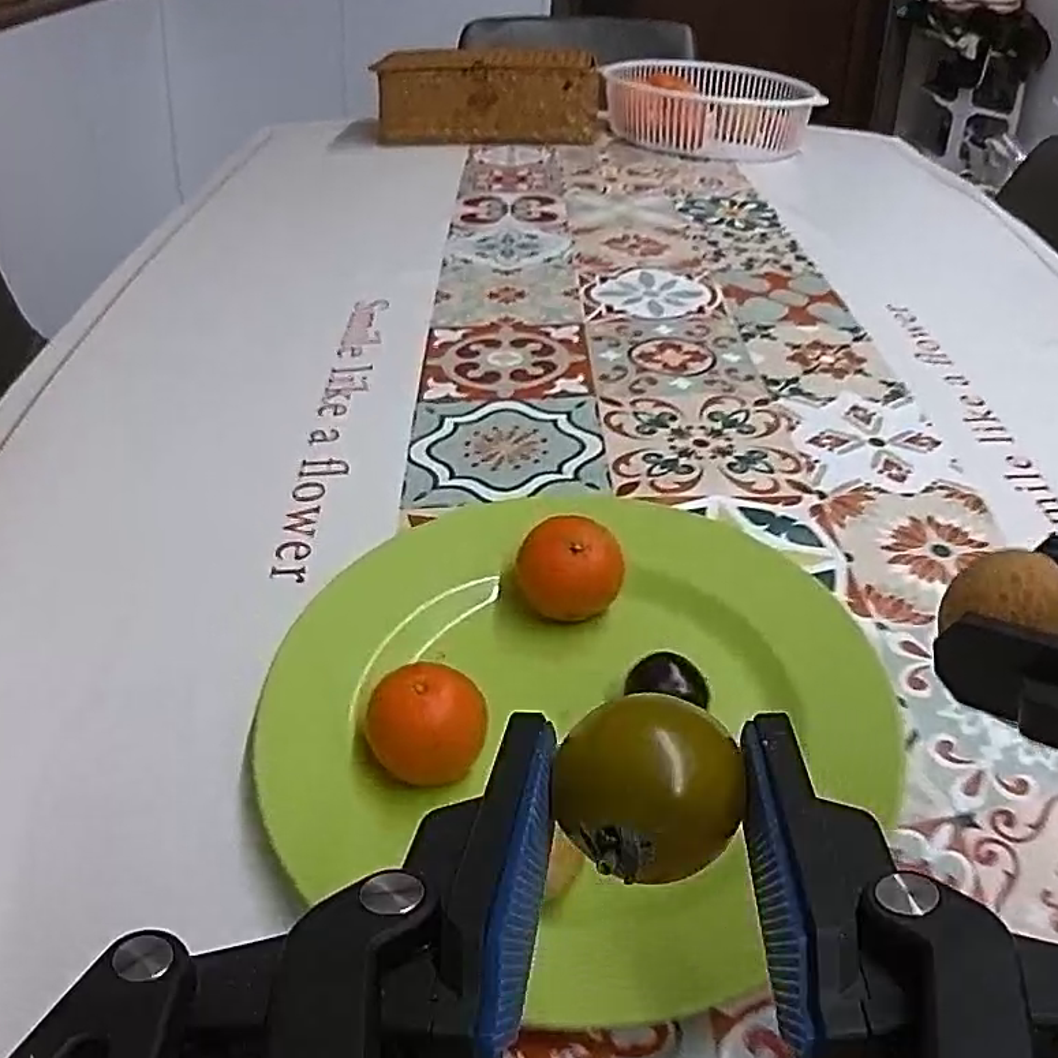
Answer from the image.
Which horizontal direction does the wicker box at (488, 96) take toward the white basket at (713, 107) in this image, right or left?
Right.

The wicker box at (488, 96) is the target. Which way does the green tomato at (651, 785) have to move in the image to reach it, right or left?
Left.

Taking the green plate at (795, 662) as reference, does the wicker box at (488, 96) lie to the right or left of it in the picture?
Left.

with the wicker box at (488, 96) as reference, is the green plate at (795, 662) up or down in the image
Down.

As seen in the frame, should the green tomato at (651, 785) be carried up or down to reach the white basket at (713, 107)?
Up.

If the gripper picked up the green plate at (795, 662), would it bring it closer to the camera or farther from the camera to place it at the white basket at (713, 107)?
Farther.

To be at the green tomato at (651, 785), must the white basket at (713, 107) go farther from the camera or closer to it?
Closer.

